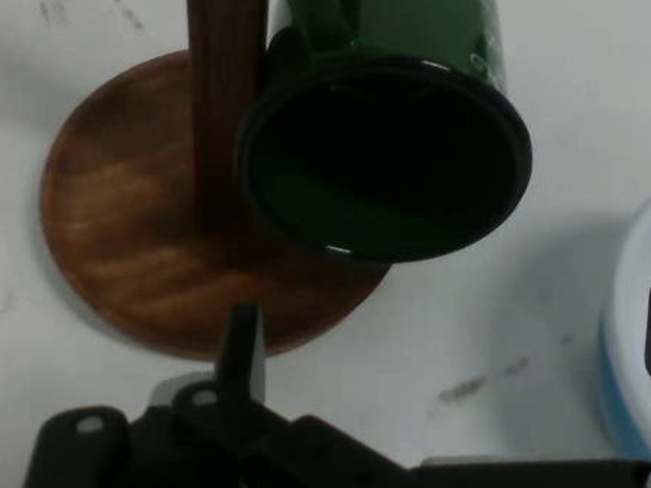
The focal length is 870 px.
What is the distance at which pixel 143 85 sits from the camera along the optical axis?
0.374 metres

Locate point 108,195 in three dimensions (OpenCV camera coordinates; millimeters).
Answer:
(-86, -19, 346)

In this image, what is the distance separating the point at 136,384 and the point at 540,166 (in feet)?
0.660

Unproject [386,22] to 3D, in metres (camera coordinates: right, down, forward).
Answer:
(0.018, -0.065, 0.254)

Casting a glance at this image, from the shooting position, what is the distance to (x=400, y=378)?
13.21 inches

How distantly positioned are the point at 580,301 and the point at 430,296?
2.48 inches

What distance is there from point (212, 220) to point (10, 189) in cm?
8.4

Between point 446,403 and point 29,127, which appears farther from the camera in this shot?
point 29,127

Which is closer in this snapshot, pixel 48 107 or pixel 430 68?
pixel 430 68

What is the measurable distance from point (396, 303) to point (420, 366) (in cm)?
2.7

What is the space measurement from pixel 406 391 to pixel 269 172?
10.2 centimetres

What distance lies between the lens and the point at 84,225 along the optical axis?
339 mm

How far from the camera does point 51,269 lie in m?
0.337

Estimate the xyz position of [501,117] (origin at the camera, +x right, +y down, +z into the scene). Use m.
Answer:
(0.050, -0.036, 0.250)

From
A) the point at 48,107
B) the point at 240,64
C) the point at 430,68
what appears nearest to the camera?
the point at 430,68

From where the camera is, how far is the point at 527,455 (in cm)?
32.8

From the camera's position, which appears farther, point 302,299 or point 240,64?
point 302,299

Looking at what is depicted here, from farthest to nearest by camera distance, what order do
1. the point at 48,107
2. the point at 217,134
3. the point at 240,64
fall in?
the point at 48,107 → the point at 217,134 → the point at 240,64

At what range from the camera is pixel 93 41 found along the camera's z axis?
0.396 meters

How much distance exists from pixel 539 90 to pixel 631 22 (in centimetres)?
7.3

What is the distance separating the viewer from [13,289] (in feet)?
1.087

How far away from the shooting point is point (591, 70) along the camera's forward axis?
42.7cm

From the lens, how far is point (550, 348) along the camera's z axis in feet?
1.152
